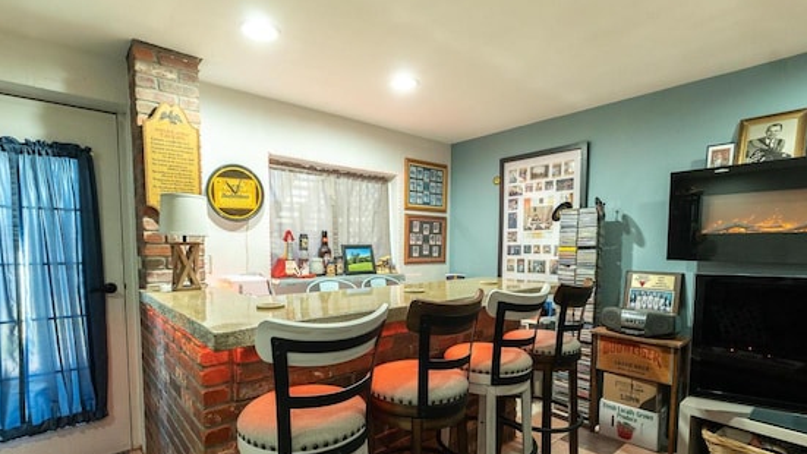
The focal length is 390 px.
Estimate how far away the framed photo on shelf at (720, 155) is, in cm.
253.1
